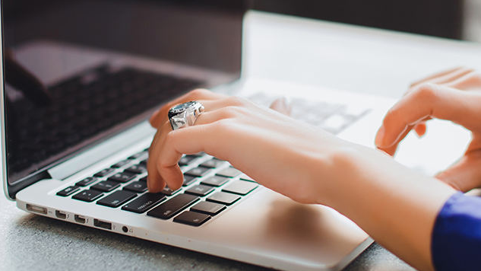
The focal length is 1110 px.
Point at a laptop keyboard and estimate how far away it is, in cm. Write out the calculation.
Position in the image: (200, 175)
Edges: (62, 196), (367, 111)
Span in pixels = √((367 − 62)² + (196 − 111)²) = 317 px
Real span ≈ 20.9 cm
Depth = focal length × real span ÷ span in pixels = 1110 × 20.9 ÷ 317 = 73.2 cm
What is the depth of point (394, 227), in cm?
63.4
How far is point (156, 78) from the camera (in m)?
0.88
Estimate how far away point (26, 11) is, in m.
0.72
